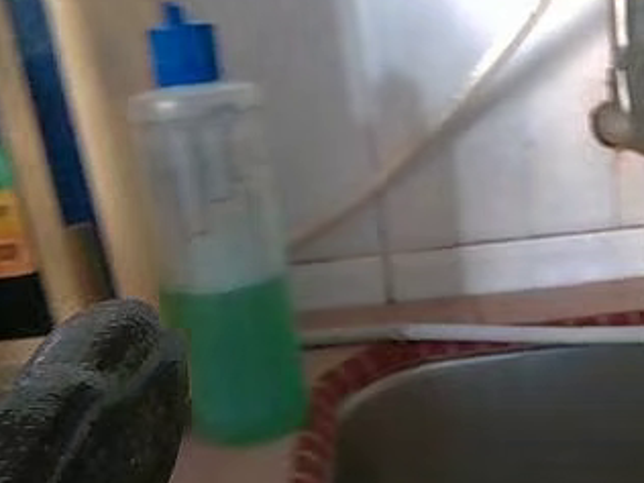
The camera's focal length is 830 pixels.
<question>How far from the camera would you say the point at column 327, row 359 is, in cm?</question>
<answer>49.1 centimeters</answer>
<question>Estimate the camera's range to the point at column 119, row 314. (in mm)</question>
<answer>94 millimeters</answer>
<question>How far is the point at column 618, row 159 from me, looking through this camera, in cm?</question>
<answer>53.5 centimeters</answer>
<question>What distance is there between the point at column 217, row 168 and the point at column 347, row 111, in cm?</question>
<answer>19.3 centimeters</answer>
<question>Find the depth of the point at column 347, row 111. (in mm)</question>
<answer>541 millimeters</answer>
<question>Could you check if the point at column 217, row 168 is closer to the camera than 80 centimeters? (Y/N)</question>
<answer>Y</answer>
